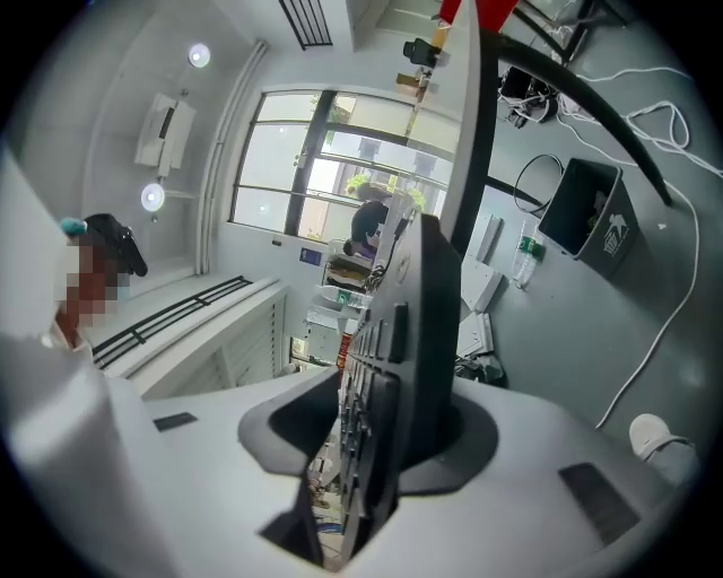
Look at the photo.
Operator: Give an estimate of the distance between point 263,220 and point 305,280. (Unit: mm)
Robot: The direct distance between point 263,220 and point 305,280 works out to 1593 mm.
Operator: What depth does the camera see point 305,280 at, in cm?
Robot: Along the camera's viewing axis, point 305,280 is 330.1 cm out.
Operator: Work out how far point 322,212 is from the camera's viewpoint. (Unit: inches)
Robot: Point 322,212 appears at a camera distance of 124.8 in.
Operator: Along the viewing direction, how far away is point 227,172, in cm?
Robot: Relative to the camera, point 227,172 sits at a depth of 257.7 cm.
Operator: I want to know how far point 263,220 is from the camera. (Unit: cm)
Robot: From where the picture was taken, point 263,220 is about 318.4 cm away.
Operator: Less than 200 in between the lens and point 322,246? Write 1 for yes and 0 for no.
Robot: 1
